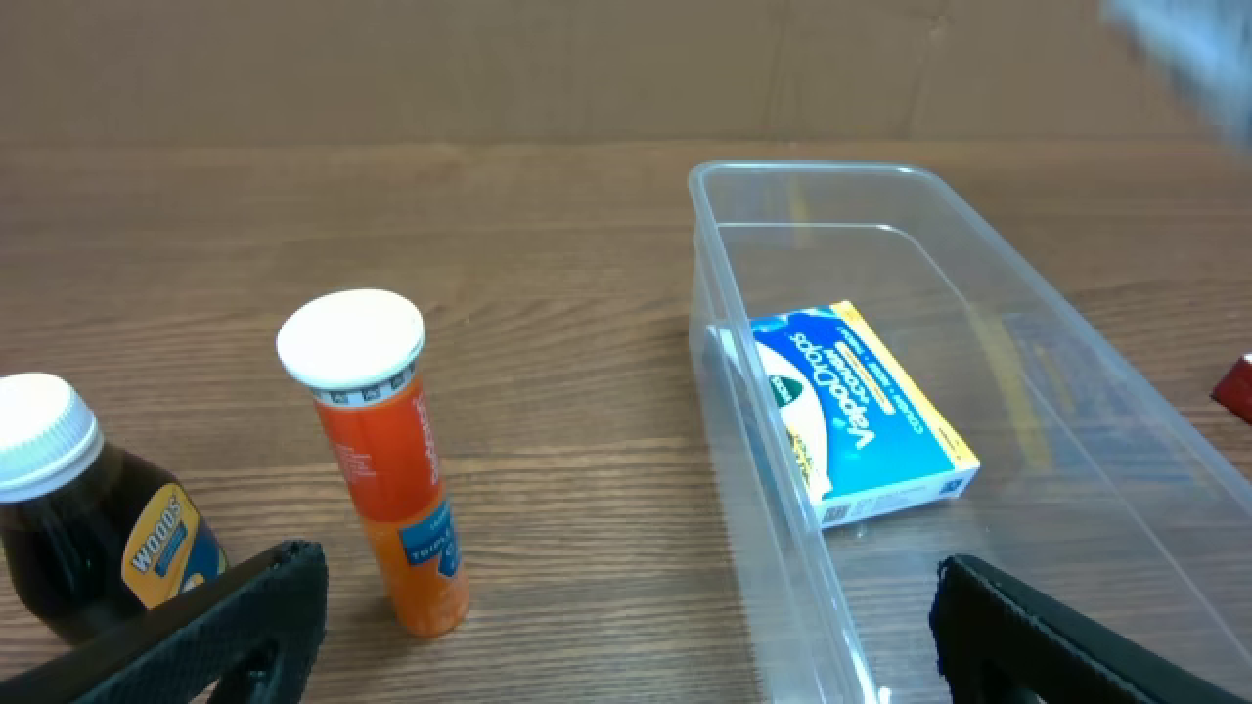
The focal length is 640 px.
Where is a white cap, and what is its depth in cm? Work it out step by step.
Location: (49, 431)
Edges: (51, 376), (51, 489)
Apparent size = 489 − 376 = 113 px
Actual size ≈ 3.0 cm
Distance from the camera = focal length × actual size / apparent size = 640 × 3.0 / 113 = 17.0 cm
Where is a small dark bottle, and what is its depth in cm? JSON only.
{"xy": [110, 544], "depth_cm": 17.9}
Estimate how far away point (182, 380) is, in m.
0.33
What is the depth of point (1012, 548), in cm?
27.7
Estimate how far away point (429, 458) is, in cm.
18.1
